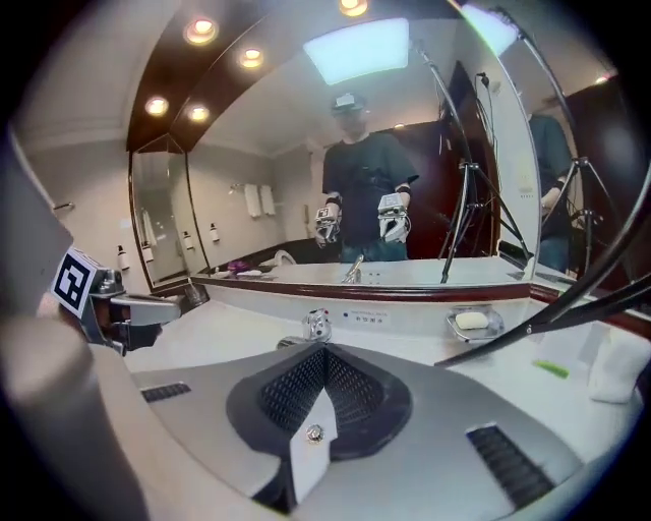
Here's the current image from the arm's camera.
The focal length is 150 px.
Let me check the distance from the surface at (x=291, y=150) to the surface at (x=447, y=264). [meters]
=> 2.200 metres
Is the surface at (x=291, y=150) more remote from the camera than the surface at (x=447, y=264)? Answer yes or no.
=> yes
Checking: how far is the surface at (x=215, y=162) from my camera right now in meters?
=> 1.188 metres
